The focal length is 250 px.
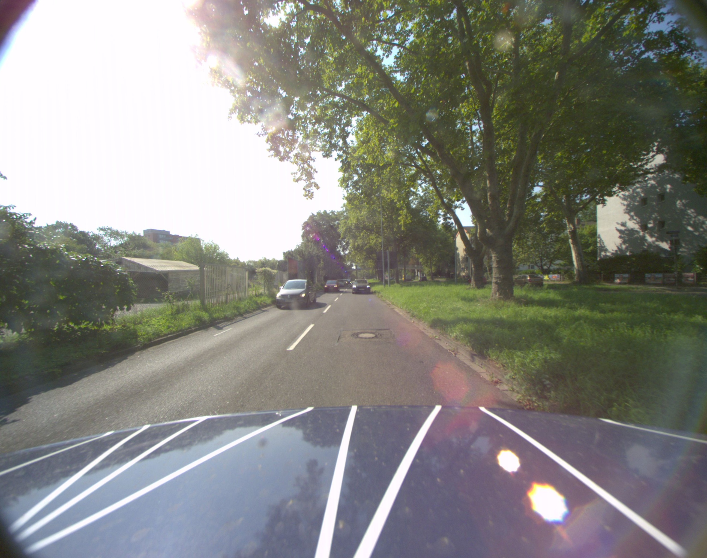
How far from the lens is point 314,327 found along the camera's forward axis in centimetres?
864

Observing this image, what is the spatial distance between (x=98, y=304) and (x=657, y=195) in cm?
4265

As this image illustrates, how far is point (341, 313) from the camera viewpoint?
12.0 m

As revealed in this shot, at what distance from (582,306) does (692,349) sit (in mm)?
5181

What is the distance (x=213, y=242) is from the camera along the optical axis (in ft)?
113

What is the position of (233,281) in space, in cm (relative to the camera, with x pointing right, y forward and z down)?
(-634, 1294, 0)

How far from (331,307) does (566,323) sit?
10.5 m

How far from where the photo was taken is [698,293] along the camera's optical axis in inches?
718

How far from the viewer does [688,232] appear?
2287cm

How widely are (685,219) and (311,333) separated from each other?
36.4 metres

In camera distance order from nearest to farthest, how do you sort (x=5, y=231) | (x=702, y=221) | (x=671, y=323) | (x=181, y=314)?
(x=5, y=231) < (x=671, y=323) < (x=181, y=314) < (x=702, y=221)

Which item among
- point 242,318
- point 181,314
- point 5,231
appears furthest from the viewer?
point 242,318

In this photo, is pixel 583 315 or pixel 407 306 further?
pixel 407 306

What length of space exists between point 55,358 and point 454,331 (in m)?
8.79

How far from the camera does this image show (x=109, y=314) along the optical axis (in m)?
6.17

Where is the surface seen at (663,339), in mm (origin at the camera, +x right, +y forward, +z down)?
(5703, 4587, 1073)

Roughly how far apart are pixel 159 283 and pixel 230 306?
590 inches

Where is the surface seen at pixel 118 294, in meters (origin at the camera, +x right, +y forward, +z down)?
(-6.14, 6.46, 0.33)

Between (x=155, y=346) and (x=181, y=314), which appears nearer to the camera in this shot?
(x=155, y=346)

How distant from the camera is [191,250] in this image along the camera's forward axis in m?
31.8

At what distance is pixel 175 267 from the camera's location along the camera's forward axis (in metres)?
18.5

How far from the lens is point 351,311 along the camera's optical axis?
12.6 metres

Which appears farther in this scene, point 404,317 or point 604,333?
point 404,317
